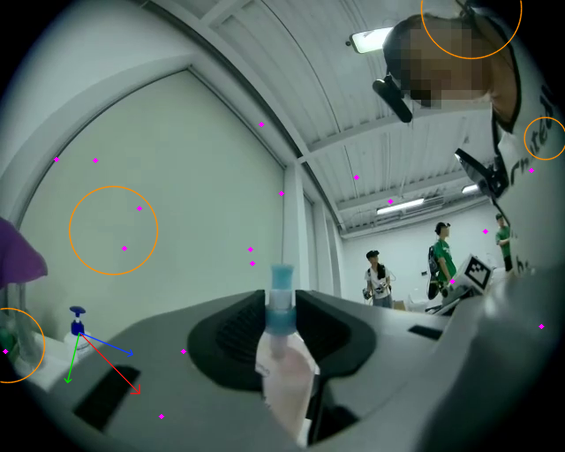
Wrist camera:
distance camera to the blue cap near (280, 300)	0.10 meters
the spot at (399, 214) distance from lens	3.01 meters
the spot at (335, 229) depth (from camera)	3.18 meters
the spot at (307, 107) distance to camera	1.22 meters
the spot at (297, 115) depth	1.31 meters
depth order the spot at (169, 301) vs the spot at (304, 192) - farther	The spot at (304, 192)
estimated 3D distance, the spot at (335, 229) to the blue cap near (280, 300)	3.38 meters
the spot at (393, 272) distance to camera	2.89 meters
